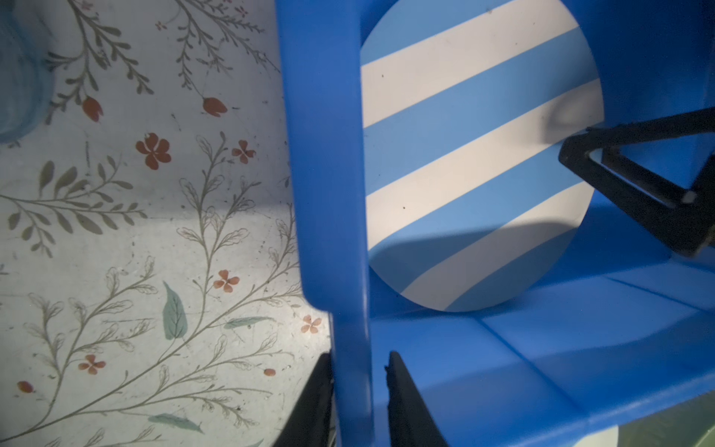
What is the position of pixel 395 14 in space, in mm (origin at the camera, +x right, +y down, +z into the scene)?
(21, -107, 137)

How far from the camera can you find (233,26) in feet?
0.449

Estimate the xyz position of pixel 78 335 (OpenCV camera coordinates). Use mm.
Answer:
(-162, 61, 146)

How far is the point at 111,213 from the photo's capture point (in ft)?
0.455

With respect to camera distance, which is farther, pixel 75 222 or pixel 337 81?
pixel 75 222

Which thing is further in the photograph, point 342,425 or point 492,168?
point 492,168

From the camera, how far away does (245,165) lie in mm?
150

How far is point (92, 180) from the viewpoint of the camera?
5.28 inches

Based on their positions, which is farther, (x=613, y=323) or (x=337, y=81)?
(x=613, y=323)

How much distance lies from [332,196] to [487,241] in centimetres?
15.1

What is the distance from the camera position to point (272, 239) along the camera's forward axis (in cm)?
16.2

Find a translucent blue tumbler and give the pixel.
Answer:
(19, 77)

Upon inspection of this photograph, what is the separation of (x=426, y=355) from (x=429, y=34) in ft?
0.568

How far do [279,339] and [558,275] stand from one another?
0.227 metres

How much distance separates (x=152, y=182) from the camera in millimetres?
141

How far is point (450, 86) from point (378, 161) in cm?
6.2

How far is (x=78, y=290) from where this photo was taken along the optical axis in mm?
142

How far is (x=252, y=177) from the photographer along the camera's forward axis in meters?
0.152
